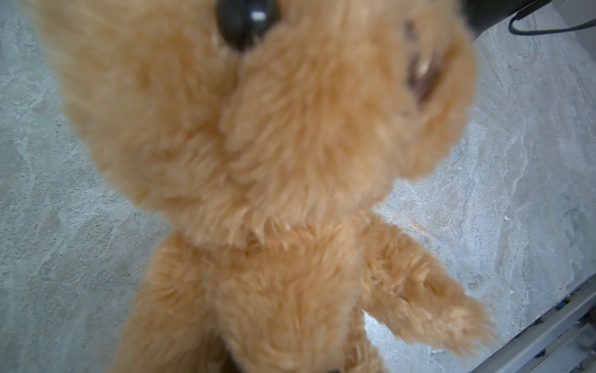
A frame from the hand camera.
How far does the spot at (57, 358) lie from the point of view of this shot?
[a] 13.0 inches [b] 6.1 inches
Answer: [b]
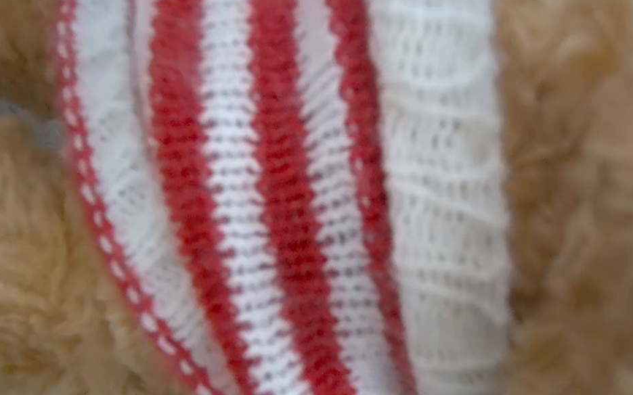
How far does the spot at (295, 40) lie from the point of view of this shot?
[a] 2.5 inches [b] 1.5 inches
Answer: [a]
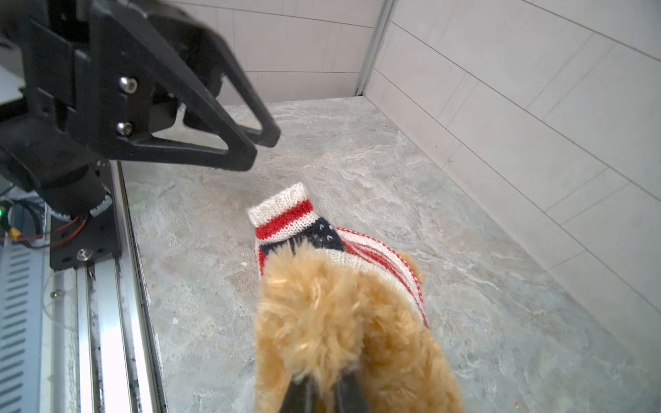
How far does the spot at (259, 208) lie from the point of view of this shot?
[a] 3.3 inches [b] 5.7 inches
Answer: [b]
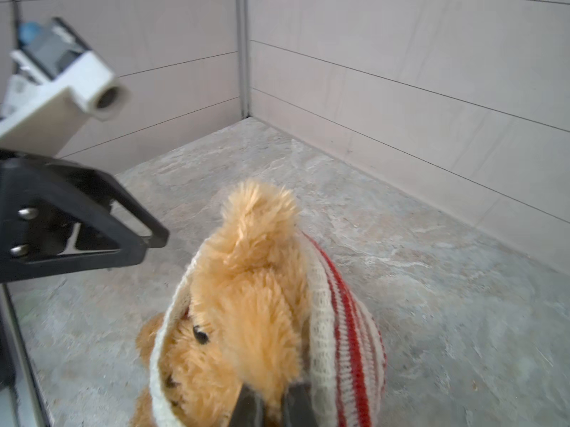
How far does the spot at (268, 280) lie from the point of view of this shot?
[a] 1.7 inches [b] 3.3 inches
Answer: [b]
